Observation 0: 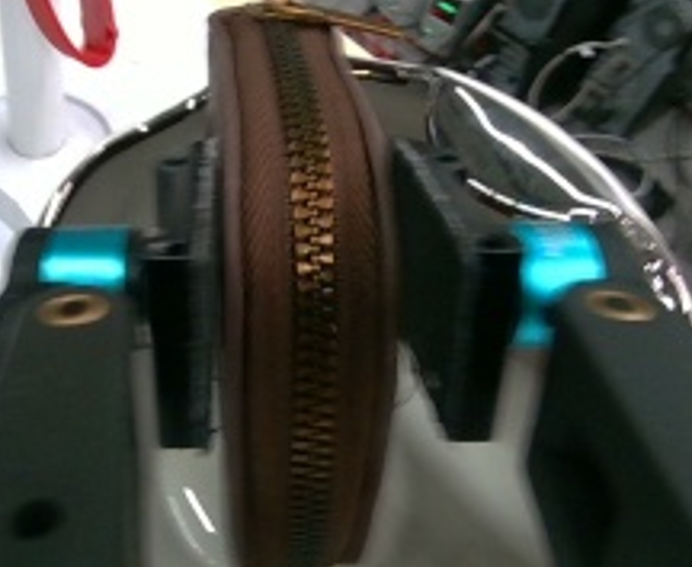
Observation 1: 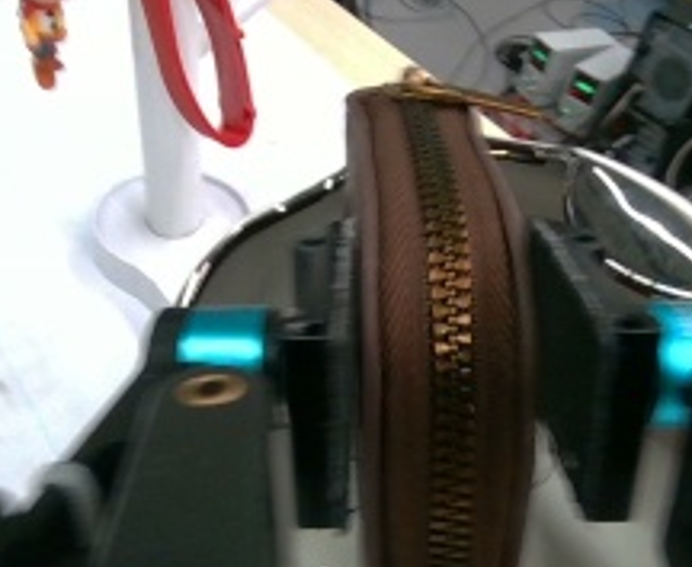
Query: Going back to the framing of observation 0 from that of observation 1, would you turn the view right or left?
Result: right
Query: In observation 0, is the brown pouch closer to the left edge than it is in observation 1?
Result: yes
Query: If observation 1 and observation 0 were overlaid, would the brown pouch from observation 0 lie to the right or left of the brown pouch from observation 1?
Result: left
